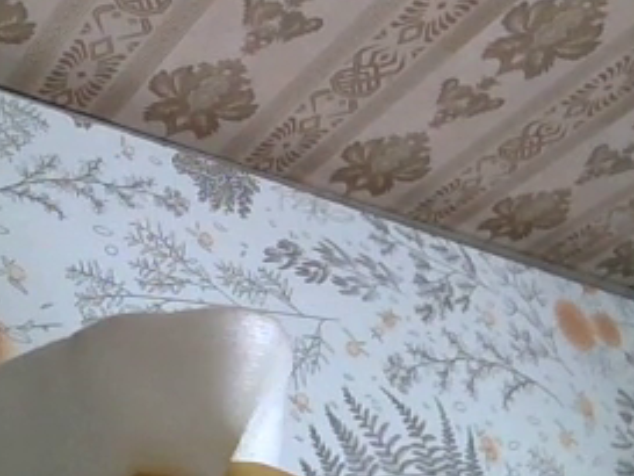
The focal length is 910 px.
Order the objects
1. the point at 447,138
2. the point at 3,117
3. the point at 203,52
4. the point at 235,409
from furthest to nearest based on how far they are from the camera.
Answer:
the point at 447,138
the point at 203,52
the point at 3,117
the point at 235,409

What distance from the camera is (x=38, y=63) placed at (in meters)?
0.47

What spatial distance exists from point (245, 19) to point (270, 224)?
0.13m

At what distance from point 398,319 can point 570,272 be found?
0.25 metres

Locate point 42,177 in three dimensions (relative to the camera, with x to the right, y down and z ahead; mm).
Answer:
(-138, -30, 442)

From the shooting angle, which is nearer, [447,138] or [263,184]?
[263,184]

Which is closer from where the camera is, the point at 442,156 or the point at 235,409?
the point at 235,409

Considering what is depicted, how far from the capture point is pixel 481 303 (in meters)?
0.63

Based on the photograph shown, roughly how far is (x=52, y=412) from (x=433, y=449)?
45.1 centimetres

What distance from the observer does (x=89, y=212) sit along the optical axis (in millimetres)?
451

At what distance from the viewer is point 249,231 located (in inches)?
20.47

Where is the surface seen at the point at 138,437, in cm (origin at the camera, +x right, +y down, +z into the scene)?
(-1.9, 2.0, 9.3)

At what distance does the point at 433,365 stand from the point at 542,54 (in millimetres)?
194

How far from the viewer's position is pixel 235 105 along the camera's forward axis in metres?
0.53

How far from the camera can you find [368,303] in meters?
0.56

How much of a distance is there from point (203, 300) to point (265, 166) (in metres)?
0.14

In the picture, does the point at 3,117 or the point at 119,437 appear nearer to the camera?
the point at 119,437

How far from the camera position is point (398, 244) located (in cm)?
60.4

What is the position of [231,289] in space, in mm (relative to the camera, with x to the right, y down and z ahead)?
(-47, 27, 490)

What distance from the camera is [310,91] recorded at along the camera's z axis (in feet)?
1.72

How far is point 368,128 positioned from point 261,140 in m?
0.07

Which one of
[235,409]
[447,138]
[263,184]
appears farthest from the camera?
[447,138]

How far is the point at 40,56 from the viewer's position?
18.24 inches
